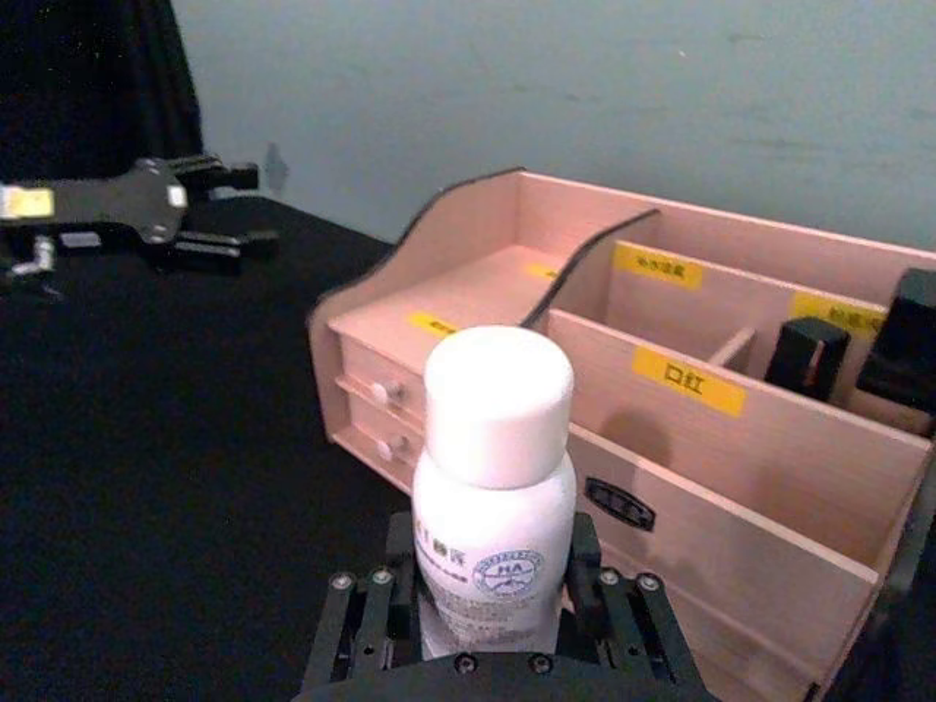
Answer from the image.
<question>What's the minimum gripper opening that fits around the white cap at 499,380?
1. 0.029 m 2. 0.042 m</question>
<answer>1</answer>
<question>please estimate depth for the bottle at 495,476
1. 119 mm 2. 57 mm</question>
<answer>1</answer>
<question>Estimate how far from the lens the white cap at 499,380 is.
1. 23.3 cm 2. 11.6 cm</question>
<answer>2</answer>
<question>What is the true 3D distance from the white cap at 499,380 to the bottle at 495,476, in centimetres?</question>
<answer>2.0 cm.</answer>
